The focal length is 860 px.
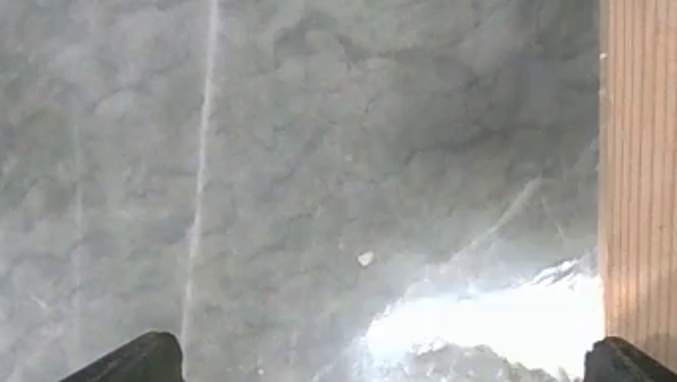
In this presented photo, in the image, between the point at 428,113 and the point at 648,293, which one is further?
the point at 428,113

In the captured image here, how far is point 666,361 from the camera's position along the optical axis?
14.8 cm

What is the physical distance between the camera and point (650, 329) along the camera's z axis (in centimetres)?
14.8

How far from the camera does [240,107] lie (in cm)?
20.7

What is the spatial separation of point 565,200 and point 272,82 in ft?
0.239

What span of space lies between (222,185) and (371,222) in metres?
0.042

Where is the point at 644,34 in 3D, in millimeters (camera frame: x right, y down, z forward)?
(51, -26, 140)

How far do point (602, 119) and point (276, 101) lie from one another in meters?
0.080

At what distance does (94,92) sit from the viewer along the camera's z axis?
0.758ft

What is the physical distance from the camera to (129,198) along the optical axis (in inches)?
9.19

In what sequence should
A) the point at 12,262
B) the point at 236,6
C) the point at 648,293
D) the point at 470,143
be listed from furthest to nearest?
1. the point at 12,262
2. the point at 236,6
3. the point at 470,143
4. the point at 648,293

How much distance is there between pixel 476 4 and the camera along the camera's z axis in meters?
0.171

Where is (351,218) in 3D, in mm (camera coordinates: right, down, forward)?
(3, 7, 198)

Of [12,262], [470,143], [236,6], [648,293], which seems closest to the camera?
[648,293]

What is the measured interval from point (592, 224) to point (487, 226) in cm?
2.3

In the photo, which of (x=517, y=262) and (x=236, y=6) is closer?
(x=517, y=262)

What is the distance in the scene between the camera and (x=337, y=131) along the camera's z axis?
0.640 feet

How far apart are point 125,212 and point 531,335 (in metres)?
0.115

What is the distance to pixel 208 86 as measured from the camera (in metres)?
0.211

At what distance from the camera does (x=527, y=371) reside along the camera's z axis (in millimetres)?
183

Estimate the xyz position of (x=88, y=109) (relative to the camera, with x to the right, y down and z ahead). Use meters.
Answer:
(-0.065, -0.021, 0.234)

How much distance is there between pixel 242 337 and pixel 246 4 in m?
0.084
